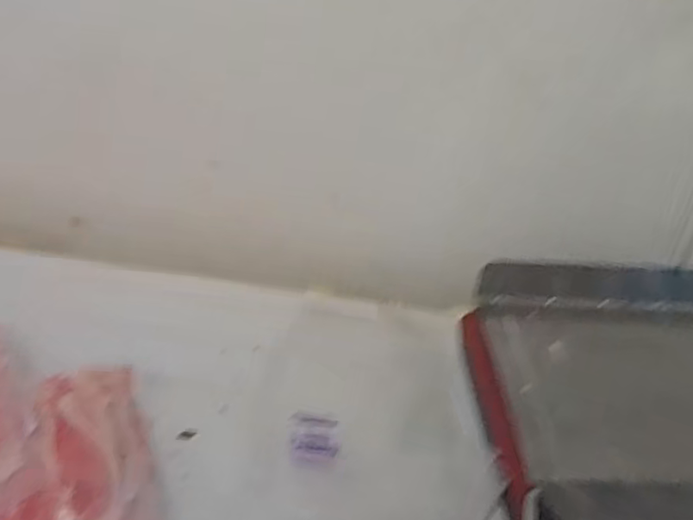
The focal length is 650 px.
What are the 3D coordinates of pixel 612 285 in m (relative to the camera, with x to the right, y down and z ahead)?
(0.342, 0.033, 0.907)

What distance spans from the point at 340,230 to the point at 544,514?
46.3 centimetres

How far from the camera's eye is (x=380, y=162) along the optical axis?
946 millimetres

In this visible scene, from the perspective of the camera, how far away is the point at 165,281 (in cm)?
90.4

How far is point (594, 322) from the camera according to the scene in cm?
87.8

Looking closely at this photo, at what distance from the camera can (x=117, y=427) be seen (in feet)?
2.382

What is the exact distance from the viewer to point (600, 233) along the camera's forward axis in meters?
0.911

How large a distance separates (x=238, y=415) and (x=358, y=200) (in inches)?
14.06

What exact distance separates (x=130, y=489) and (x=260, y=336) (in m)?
0.283

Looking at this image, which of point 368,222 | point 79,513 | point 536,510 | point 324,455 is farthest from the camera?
point 368,222

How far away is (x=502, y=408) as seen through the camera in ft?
2.543

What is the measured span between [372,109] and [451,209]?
0.177 m

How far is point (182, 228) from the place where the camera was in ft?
3.383

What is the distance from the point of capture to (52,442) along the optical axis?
66.5 centimetres

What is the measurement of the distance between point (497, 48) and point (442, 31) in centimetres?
7.2

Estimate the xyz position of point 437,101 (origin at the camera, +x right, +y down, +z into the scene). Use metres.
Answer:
(0.118, -0.213, 0.904)

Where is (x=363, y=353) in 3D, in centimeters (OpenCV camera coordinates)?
(2.0, 12.7, 89.6)

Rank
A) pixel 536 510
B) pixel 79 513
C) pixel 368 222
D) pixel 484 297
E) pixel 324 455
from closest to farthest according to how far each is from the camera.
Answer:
1. pixel 79 513
2. pixel 536 510
3. pixel 324 455
4. pixel 484 297
5. pixel 368 222

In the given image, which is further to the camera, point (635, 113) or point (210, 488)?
point (635, 113)

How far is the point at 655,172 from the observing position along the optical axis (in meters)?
0.862

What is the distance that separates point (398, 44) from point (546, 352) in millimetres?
436

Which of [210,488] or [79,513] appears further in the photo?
[210,488]
